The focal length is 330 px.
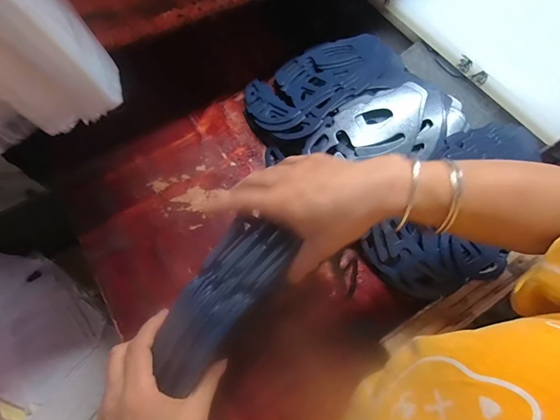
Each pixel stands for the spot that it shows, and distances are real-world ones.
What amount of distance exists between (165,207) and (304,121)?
0.674 feet

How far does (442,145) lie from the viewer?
0.413 meters

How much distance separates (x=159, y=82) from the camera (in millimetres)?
456

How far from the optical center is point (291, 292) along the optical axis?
1.234 feet

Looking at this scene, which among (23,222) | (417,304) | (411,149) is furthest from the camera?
(23,222)

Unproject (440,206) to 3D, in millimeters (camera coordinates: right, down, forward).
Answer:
(119, -3, 247)

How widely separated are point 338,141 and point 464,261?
0.198 metres

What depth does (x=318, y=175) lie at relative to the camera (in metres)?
0.261

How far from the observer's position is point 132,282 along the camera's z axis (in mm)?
366

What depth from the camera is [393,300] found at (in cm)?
37.1

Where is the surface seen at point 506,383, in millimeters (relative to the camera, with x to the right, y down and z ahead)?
(127, 97, 187)

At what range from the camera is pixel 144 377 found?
0.807ft

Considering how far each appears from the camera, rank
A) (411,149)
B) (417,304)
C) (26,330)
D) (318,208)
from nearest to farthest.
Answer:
(318,208), (417,304), (411,149), (26,330)

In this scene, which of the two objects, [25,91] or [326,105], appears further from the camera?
[326,105]

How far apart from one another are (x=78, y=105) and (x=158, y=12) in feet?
0.500

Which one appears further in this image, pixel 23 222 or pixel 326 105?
pixel 23 222

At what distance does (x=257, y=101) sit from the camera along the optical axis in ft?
1.529

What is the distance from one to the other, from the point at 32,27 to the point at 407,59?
0.486 metres

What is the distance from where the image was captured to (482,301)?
0.358m

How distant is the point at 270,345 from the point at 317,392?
0.216ft

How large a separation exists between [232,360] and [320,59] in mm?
418

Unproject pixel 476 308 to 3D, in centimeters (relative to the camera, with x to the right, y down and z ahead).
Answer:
(20.9, 10.5, 35.4)
